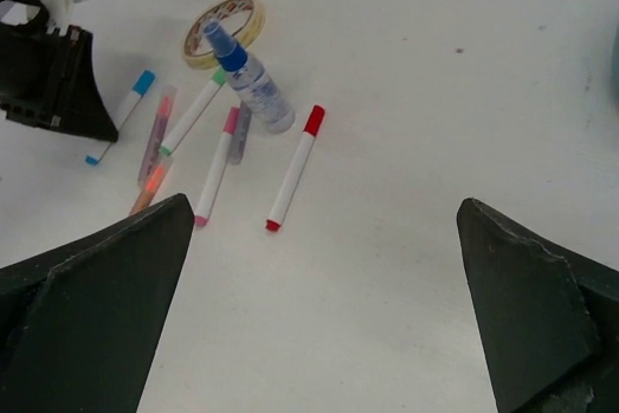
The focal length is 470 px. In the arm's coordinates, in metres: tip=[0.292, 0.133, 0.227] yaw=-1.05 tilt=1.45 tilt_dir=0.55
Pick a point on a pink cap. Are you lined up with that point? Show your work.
Pink cap: at (231, 121)
Spot straight below the gripper: (424, 336)
Offset right in the picture ≈ -0.169 m
Offset up in the picture ≈ 0.209 m
Picture right, in the arm's axes = (cos(yaw), sin(yaw)) = (cos(-1.05), sin(-1.05)) = (0.498, -0.867)
Picture up, in the arm's axes = (-sin(yaw), cos(yaw)) = (0.867, 0.498)
Move = offset right × picture right + offset up × picture up = -0.169 × (0.498, -0.867) + 0.209 × (0.867, 0.498) = (0.097, 0.251) m
Target = tip + move = (0.292, 0.133) + (0.097, 0.251) = (0.389, 0.384) m
Length of the move = √(0.097² + 0.251²) = 0.269 m
Lined up (within 0.02 m)? 0.269 ≥ 0.02, so no
